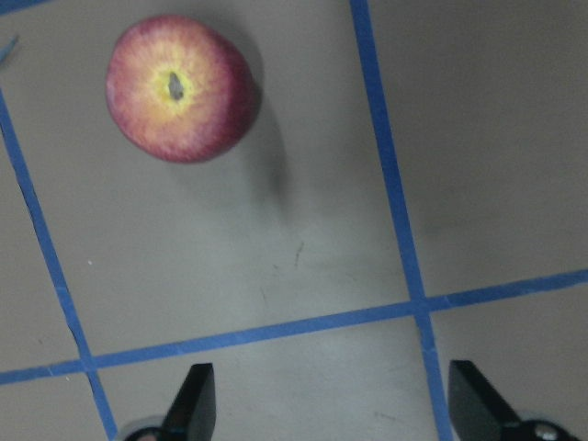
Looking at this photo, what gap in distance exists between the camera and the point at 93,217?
0.931 feet

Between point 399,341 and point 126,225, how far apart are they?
19.7 cm

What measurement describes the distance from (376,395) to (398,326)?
0.05 m

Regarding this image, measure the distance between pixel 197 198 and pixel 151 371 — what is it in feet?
0.43

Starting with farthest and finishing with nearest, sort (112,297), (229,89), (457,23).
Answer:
(112,297) > (457,23) > (229,89)

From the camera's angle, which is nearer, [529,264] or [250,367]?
[529,264]

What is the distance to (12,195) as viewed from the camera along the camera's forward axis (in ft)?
0.93

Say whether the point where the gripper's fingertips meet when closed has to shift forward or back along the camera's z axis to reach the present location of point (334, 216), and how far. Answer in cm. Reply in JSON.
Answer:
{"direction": "forward", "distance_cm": 11.1}

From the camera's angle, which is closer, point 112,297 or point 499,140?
point 499,140

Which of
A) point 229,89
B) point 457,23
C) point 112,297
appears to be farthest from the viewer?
point 112,297

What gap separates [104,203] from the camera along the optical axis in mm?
281

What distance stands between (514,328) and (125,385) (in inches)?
10.69

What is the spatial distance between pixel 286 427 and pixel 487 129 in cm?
24.1

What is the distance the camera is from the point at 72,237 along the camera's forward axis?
0.29 meters

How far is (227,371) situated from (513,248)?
20.7 cm

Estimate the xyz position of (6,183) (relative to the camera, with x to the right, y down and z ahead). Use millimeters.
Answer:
(-193, -26, 282)

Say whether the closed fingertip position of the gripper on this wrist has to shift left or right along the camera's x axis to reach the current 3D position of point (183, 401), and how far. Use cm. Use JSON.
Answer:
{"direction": "left", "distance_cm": 4.5}

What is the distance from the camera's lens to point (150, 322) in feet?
0.97

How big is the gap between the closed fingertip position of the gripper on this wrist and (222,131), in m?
0.12

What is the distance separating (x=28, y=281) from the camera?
296mm

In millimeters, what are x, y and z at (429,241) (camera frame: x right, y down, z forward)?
(84, 12, 270)

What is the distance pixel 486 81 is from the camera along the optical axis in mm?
248

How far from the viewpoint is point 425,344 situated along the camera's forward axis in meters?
0.28

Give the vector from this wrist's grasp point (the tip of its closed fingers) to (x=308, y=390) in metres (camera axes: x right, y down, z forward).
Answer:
(-0.004, 0.060, 0.138)

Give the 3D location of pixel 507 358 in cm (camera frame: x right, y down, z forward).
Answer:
(13.9, 9.0, 28.1)

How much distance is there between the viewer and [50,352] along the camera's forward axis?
0.31 metres

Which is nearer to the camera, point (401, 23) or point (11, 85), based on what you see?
point (401, 23)
